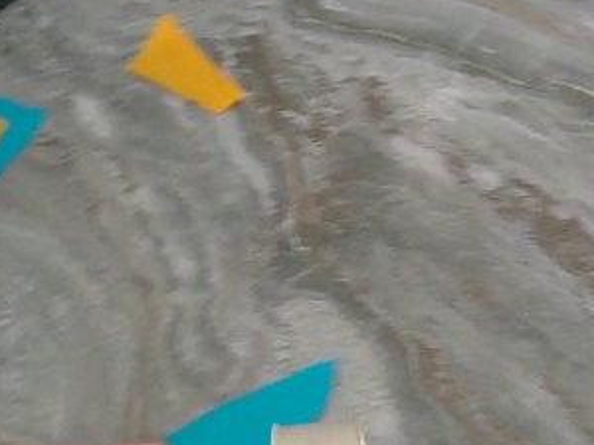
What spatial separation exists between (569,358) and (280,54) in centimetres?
21.0

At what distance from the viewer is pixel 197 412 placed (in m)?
0.291

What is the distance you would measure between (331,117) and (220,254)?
9.5 cm

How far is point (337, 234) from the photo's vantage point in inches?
13.49

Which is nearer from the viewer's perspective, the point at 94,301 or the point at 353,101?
the point at 94,301

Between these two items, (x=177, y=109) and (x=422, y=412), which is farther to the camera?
(x=177, y=109)

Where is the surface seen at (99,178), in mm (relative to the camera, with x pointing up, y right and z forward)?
(19, -88, 355)

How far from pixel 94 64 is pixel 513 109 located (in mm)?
211

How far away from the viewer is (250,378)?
300mm

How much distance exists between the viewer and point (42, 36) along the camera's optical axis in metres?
0.408

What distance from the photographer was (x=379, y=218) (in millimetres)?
348

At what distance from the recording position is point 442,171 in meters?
0.367

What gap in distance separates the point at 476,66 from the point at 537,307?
146 mm

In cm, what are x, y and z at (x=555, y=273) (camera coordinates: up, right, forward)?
(-2.3, 11.4, 33.5)

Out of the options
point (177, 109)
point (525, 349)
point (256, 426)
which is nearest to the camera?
point (256, 426)

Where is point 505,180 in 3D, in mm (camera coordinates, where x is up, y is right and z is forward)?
(19, 99, 364)

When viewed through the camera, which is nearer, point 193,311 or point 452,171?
point 193,311

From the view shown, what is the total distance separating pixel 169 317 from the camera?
0.315 metres

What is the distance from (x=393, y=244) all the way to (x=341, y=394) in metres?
0.076

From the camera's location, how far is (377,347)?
310 millimetres

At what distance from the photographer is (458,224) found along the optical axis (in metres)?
0.348

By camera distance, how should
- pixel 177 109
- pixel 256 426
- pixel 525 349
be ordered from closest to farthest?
pixel 256 426 → pixel 525 349 → pixel 177 109

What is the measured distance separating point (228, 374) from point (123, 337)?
0.045m
